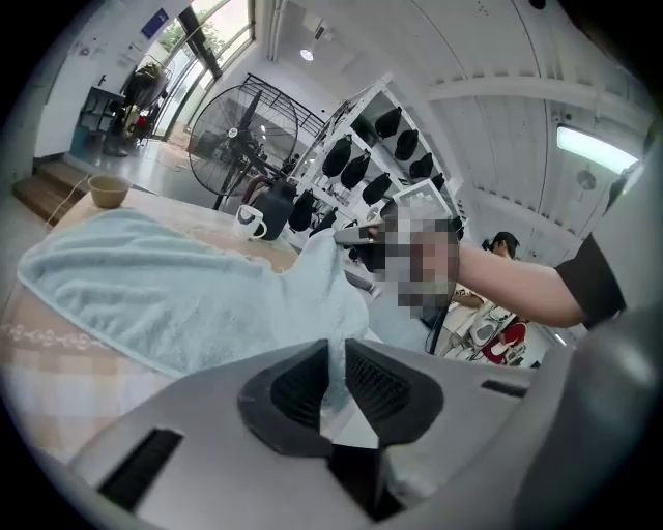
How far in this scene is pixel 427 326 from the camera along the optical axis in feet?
3.86

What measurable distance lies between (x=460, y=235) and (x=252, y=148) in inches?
93.22

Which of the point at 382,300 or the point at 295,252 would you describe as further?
the point at 382,300

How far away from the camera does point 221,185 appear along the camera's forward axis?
87.4 cm

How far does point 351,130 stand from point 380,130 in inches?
8.37

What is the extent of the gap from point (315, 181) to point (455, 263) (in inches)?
37.20

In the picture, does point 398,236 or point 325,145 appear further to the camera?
point 325,145

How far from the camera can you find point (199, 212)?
409 millimetres

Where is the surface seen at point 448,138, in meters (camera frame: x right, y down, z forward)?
(1.543, -1.667, 1.478)

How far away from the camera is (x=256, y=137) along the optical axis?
32.32 inches

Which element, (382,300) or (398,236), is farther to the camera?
(382,300)

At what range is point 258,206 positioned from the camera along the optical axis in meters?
0.50

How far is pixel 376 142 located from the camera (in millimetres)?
1041

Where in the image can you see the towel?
[155, 290]

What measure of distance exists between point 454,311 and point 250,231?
1379 mm

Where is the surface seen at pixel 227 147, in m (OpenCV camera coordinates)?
(-0.694, -0.752, 0.769)

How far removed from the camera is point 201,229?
14.00 inches

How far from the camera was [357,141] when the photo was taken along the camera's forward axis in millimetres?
842
